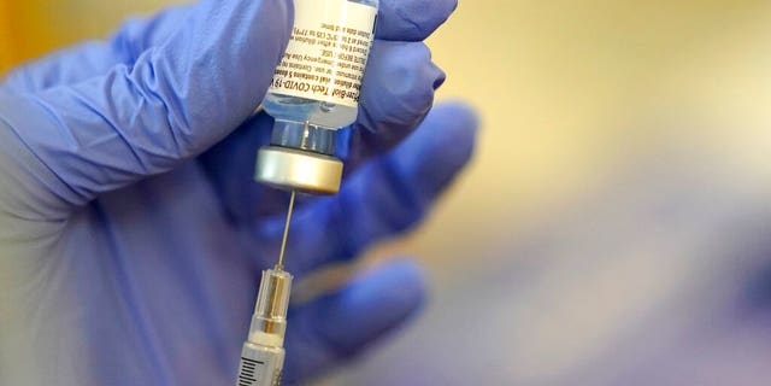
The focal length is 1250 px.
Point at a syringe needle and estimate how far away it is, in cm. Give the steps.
Position in the image: (286, 234)
Opposite edges: (278, 269), (293, 191)
Size in pixels = sqrt((293 - 278)^2 + (269 - 191)^2) = 79 px
True size: about 1.2 cm
Depth = focal length * true size / size in pixels = 1250 * 1.2 / 79 = 19.0 cm
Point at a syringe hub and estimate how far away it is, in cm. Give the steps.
Position in the image: (271, 309)
Opposite edges: (265, 345), (278, 270)
Size in pixels = sqrt((278 - 265)^2 + (345 - 270)^2) = 76 px
True size: about 1.1 cm
Depth = focal length * true size / size in pixels = 1250 * 1.1 / 76 = 18.1 cm
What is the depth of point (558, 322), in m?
0.251
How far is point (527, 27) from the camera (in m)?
0.252
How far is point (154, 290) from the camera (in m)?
0.210
